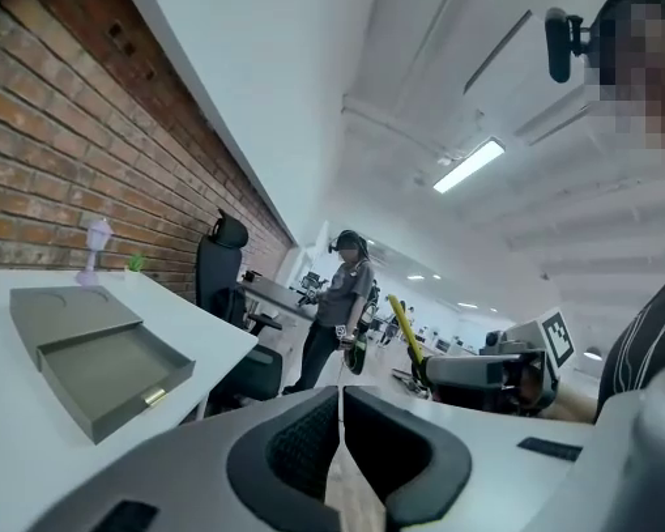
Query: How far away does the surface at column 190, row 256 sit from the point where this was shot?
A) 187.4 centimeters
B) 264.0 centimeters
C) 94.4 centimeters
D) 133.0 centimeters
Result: C
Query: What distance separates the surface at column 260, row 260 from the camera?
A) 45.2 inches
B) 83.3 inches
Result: B
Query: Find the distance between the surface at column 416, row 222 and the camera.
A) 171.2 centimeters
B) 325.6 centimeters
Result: B
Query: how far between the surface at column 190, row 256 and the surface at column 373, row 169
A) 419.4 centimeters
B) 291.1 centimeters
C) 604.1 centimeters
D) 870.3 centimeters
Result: B
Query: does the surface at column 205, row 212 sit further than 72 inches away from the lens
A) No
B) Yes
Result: A
